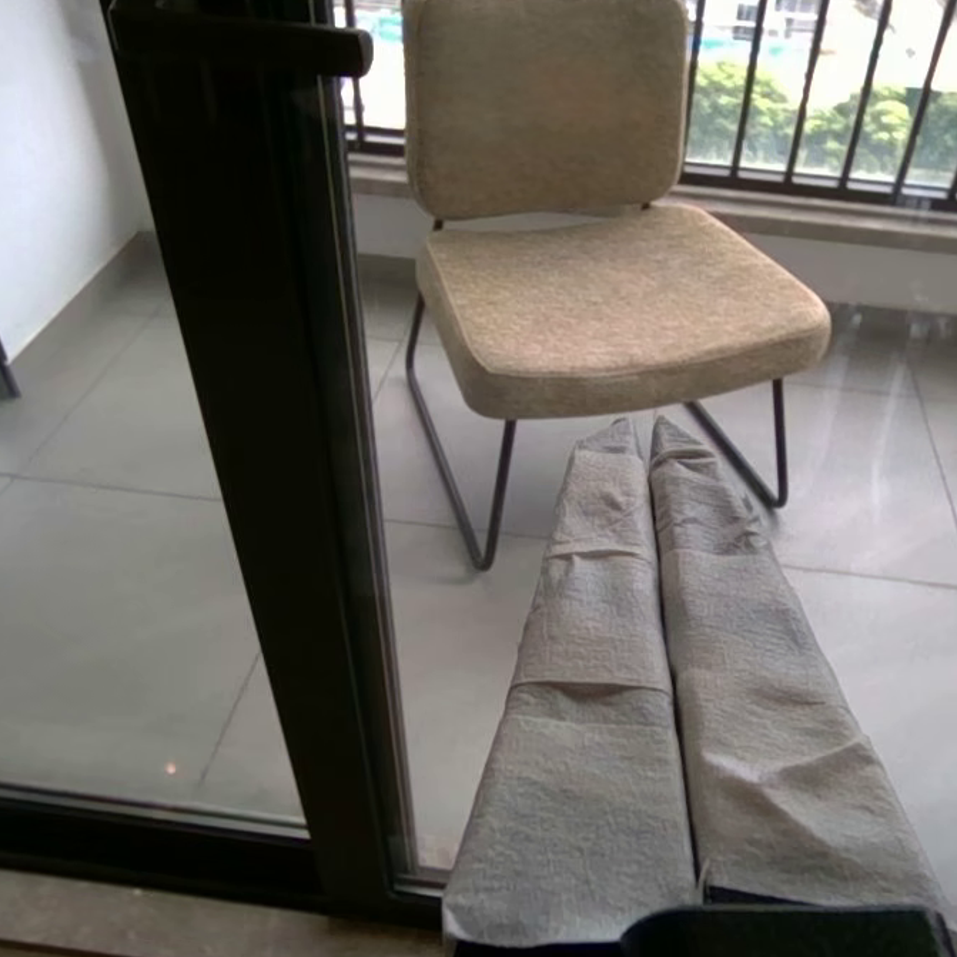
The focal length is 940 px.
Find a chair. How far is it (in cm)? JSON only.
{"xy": [592, 251], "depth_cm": 170.4}
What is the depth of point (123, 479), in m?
1.760
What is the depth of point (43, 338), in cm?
197.4
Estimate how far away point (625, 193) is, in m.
1.819
